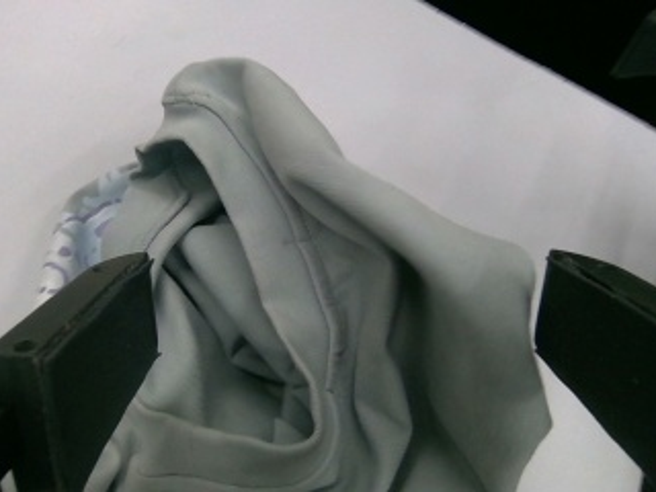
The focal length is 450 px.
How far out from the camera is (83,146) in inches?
9.80

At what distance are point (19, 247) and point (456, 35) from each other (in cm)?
35.8

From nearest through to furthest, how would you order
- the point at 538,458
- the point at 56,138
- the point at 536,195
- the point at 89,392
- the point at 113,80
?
the point at 89,392 < the point at 538,458 < the point at 56,138 < the point at 113,80 < the point at 536,195

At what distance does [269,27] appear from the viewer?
1.096ft

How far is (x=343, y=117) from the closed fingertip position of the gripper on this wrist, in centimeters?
21.4

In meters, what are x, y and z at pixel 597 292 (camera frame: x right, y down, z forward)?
(0.048, 0.008, 0.083)

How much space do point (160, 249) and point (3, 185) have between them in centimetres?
12.4

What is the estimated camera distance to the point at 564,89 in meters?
0.37

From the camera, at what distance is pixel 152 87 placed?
0.924ft

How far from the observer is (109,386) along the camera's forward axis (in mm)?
75

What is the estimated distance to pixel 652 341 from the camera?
0.07 metres

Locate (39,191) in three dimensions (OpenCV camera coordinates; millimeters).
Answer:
(-156, -29, 230)

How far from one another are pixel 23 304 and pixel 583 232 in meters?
0.33

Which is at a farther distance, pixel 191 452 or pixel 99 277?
pixel 191 452

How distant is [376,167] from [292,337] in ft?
0.56

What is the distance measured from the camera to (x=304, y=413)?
7.11 inches

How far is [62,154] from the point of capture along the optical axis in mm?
244

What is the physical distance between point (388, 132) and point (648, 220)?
190 mm

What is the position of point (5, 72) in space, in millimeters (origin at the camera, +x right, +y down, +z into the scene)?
(-200, -107, 260)

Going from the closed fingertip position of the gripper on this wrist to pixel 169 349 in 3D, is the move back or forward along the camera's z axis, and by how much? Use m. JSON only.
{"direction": "forward", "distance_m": 0.066}

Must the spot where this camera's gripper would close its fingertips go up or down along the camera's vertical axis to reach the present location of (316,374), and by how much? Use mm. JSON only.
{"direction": "down", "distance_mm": 40}

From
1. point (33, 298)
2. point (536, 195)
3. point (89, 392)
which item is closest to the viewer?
point (89, 392)

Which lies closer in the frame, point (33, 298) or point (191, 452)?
point (191, 452)

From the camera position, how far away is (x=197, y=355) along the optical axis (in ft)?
0.59

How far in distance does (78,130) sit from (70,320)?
231mm

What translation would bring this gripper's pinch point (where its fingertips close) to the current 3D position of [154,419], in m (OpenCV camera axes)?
(-0.071, 0.066, 0.058)

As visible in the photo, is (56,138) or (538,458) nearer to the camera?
(538,458)
